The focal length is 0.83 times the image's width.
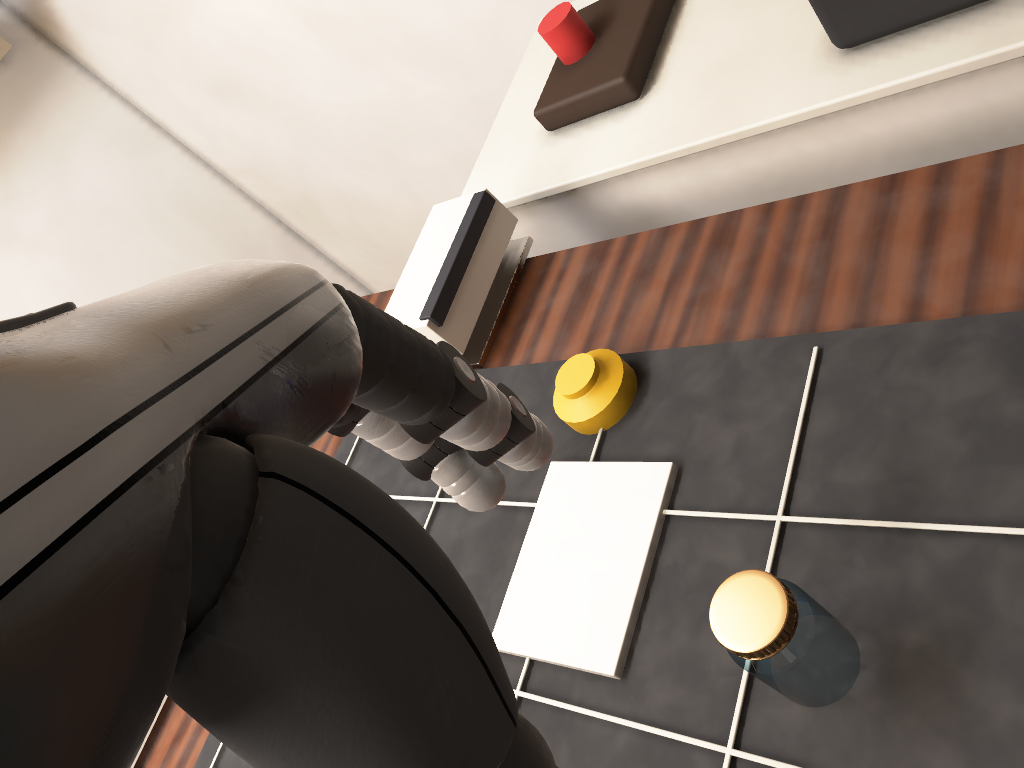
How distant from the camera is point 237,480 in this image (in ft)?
0.275

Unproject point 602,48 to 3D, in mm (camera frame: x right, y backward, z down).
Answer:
(148, -1393, -549)

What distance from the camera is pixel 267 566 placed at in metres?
0.080

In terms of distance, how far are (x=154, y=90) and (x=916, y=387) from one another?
246.1 cm

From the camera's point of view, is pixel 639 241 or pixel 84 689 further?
pixel 639 241

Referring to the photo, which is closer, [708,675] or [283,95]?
[708,675]

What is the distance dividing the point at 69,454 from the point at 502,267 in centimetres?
124.0

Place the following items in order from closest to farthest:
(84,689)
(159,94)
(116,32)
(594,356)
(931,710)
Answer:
(84,689), (931,710), (594,356), (116,32), (159,94)

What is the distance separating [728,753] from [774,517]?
0.672ft

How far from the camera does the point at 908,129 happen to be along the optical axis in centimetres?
105.7

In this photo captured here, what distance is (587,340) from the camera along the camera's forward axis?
3.574 ft

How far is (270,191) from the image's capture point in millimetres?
2846

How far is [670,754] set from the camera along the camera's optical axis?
720mm

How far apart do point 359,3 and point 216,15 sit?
1.475ft

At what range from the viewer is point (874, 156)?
1.113 meters

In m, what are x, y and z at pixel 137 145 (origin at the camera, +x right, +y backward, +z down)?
(-1.170, -2.659, -0.745)

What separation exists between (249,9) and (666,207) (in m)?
1.340

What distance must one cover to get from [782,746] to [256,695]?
677 millimetres

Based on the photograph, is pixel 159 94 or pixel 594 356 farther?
pixel 159 94

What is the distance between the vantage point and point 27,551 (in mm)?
61

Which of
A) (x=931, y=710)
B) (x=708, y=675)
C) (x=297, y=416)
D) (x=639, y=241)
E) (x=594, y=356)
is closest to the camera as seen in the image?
(x=297, y=416)

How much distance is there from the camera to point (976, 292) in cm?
76.6

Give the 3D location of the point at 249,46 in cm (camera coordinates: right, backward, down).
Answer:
(-68.7, -222.7, -88.3)
